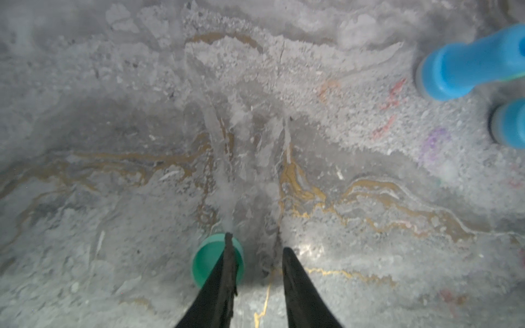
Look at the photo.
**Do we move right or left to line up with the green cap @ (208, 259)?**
left

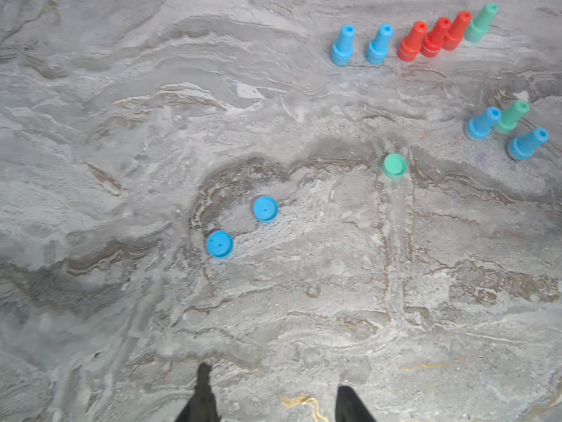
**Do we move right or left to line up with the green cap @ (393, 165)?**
right

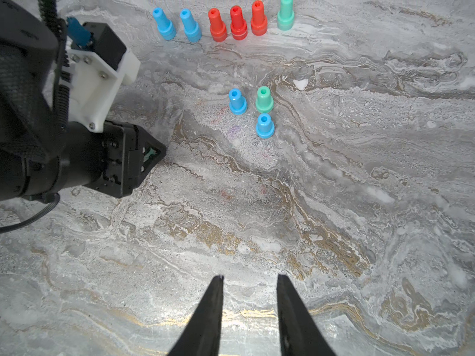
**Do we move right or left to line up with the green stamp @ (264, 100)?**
right

